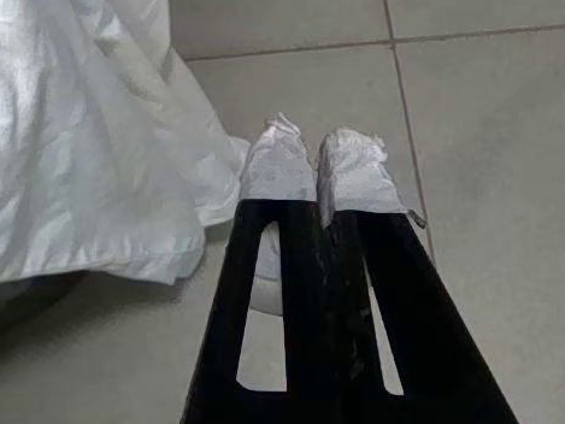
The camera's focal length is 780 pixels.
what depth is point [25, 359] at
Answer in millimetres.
685 mm from the camera.

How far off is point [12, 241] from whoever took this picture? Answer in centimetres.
About 40.1 cm.

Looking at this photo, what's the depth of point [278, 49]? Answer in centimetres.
Estimated at 78.6 cm.

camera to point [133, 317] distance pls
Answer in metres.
The depth is 0.697 m.

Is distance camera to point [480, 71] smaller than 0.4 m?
no

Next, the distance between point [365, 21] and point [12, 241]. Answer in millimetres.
It comes to 503 mm.

